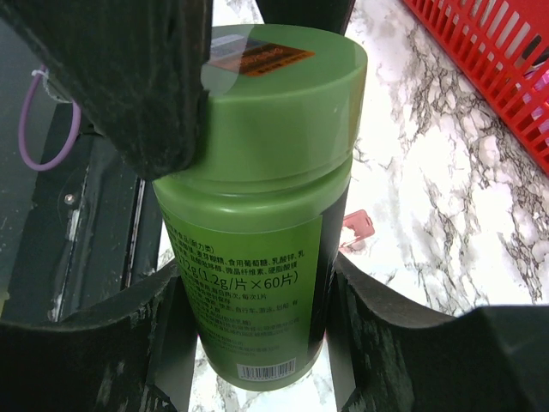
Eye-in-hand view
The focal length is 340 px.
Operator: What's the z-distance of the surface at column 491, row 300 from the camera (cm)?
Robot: About 32.4 cm
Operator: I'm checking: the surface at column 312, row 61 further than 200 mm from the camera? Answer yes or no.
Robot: No
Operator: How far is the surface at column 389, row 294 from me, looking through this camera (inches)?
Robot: About 3.5 in
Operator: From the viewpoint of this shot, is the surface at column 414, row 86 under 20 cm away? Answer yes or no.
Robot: No
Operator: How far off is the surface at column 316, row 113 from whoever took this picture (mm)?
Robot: About 60 mm
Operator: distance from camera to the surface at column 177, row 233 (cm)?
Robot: About 8.2 cm
